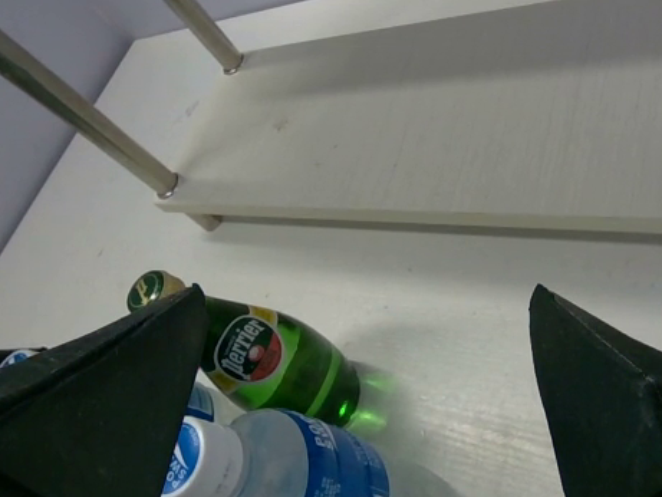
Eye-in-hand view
The off-center distance of the Perrier bottle at pixel (263, 356) from the gripper centerline is 6.7 centimetres left.
Ignoring sideways offset, the Perrier bottle at pixel (263, 356) is ahead of the fingertips along the gripper's axis by 7.4 centimetres.
The arm's lateral step to align the jaws with the Pocari Sweat bottle at pixel (289, 494) is 3.2 centimetres left.
